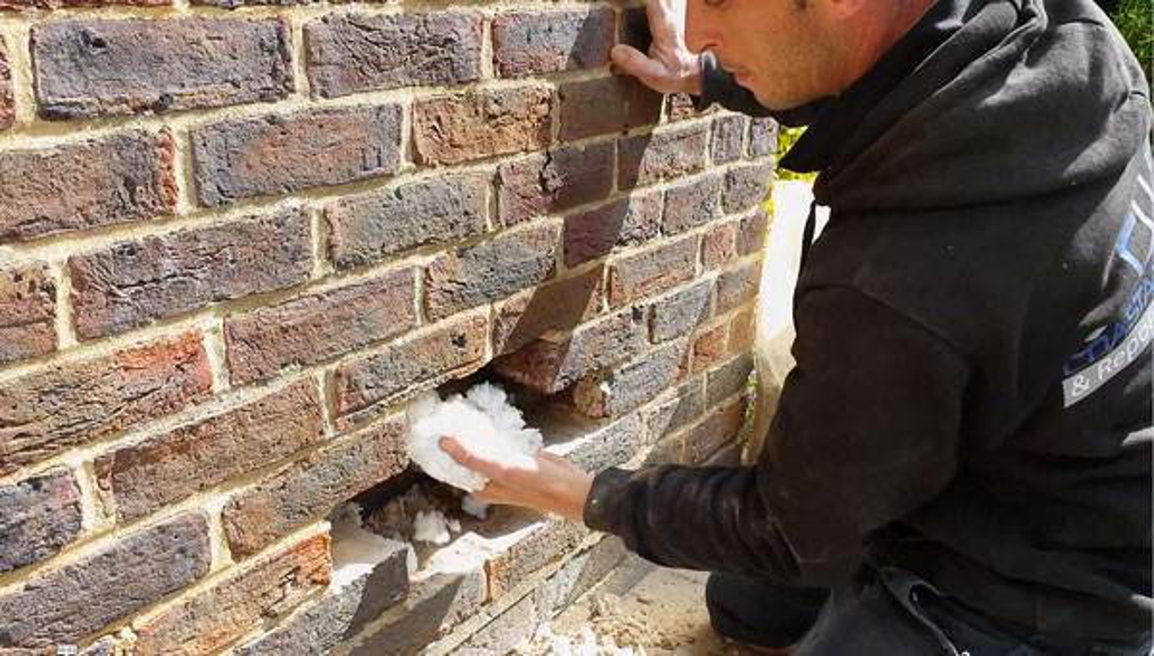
The photo places the dark brown brick near <158, 64> at a depth of 117 cm.
The photo places pixel <924, 243> at a depth of 121 cm.
The photo places pixel <568, 283> at a depth of 164 cm.
The photo places pixel <383, 72> at a depth of 134 cm.
The photo places pixel <320, 335> at a depth of 135 cm.
The real-world distance between the dark brown brick near <158, 64> and pixel <568, 283> is approximately 58 cm.
